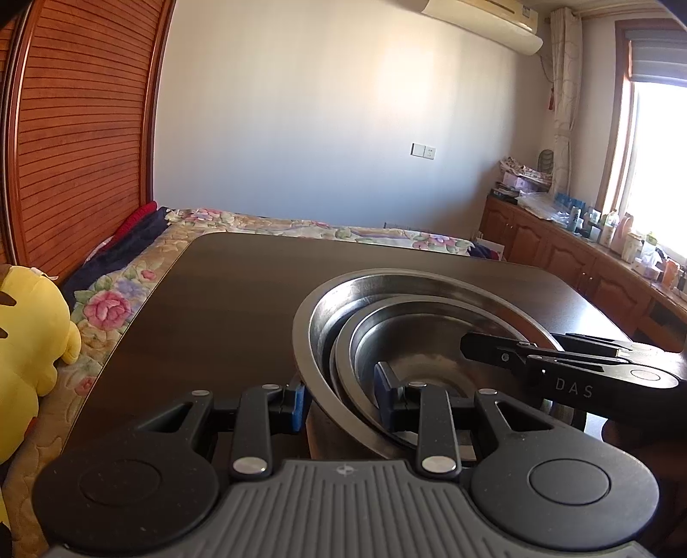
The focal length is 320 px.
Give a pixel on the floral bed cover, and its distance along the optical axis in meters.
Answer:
(301, 225), 1.349 meters

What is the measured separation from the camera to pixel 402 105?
1784 millimetres

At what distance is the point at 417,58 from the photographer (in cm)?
162.7

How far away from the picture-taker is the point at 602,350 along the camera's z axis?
6.06 inches

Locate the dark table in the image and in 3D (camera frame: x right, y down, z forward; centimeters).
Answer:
(236,301), at (-11.0, 0.3, 30.2)

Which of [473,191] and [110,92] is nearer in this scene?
[110,92]

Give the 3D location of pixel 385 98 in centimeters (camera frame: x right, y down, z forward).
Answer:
(23.6, -127.8, 175.6)

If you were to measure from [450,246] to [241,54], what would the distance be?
1.73 metres

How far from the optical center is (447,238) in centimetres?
146.0

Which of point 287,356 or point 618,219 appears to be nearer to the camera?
point 287,356

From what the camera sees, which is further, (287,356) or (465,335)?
(287,356)

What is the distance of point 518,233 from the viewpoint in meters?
1.79

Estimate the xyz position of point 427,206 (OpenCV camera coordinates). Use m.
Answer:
(0.553, -0.645, 2.134)

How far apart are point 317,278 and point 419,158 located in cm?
190.8

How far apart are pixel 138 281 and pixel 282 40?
1.77 meters

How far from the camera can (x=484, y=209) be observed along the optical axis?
2.18 meters

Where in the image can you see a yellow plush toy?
(26,335)

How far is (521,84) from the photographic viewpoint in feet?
5.65

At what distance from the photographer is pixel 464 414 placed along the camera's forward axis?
9.0 centimetres

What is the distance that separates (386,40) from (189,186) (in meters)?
1.62
